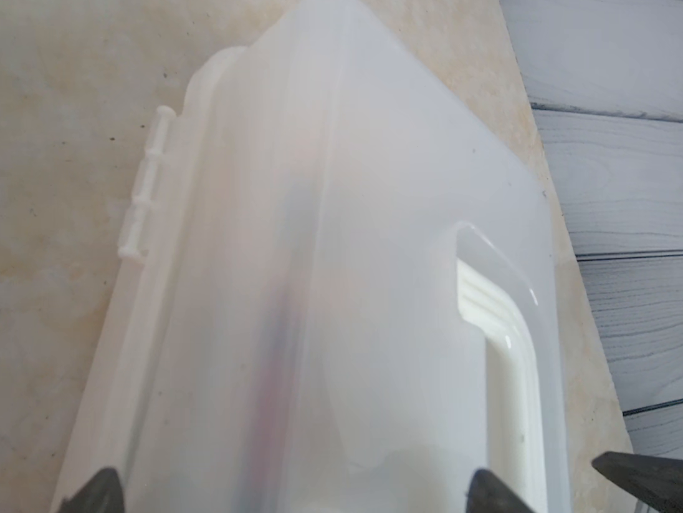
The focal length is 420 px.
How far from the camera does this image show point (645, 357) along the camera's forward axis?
2.146 ft

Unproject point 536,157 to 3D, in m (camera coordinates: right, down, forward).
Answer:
(0.239, -0.117, 0.563)

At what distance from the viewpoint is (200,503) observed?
2.96 inches

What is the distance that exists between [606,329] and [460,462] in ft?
2.131

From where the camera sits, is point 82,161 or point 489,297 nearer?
point 489,297

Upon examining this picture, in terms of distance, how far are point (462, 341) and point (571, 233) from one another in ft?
2.002

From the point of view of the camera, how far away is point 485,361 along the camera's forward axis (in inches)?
5.10

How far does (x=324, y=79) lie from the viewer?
0.345 ft

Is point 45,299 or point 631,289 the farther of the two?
point 631,289

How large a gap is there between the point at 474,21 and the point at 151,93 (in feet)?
1.510

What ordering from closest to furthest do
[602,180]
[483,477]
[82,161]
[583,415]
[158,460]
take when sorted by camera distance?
[158,460], [483,477], [82,161], [583,415], [602,180]

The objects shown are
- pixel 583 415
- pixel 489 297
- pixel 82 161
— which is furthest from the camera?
pixel 583 415

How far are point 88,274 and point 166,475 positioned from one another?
11.7 centimetres

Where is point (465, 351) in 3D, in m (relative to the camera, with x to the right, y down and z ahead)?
(0.034, 0.024, 0.124)

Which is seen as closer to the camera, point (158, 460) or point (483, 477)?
point (158, 460)

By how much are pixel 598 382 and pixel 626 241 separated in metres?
0.185

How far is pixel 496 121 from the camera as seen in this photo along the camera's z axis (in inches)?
20.33

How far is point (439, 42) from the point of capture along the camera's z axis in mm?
454

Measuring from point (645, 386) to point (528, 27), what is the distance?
500mm

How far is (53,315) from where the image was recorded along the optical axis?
15.0 cm

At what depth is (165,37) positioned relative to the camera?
20.8 cm

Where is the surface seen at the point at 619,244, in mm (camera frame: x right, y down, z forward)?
(374, -17, 637)

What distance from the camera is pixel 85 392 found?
154 mm
